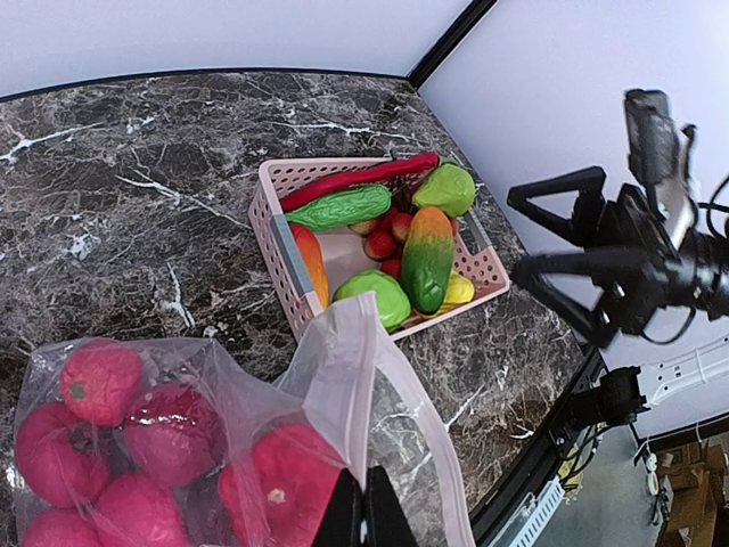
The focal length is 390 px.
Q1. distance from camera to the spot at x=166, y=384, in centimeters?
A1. ~25.1 cm

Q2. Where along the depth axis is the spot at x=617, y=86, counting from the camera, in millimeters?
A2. ~550 mm

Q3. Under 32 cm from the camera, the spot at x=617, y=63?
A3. no

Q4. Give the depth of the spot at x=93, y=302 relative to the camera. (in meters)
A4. ~0.306 m

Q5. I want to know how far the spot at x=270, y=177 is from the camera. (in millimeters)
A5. ~394 mm

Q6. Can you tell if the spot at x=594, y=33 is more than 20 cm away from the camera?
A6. yes

